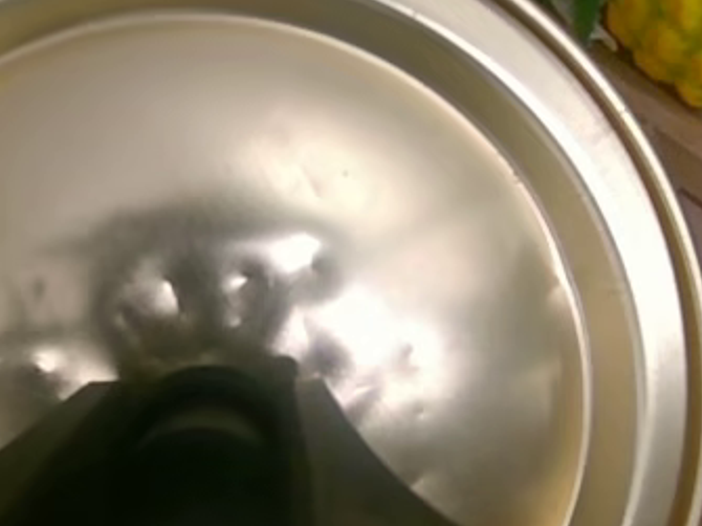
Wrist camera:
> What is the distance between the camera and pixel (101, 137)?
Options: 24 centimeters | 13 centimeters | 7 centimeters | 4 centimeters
13 centimeters
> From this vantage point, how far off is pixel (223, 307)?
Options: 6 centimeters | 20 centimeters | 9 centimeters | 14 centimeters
14 centimeters
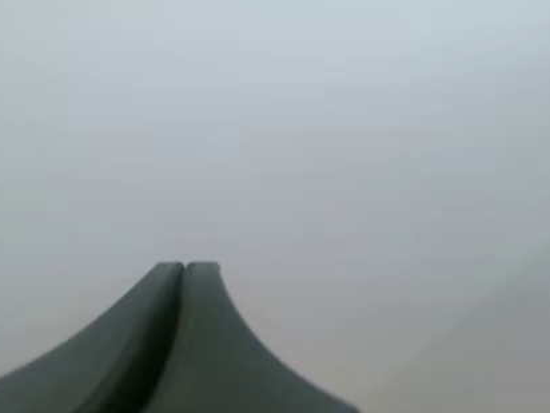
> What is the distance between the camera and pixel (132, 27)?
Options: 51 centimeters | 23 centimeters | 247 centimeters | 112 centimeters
51 centimeters
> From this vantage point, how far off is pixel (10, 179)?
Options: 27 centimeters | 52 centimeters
52 centimeters
